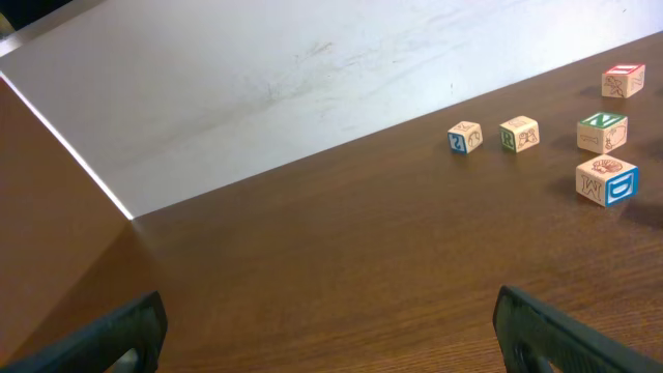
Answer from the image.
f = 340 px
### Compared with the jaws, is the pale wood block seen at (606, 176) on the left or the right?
right

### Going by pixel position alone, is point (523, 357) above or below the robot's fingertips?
below

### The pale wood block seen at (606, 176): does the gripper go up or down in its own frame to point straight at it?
down

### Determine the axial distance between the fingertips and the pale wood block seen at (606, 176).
about 18.5 cm

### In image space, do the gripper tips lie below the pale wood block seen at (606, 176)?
yes

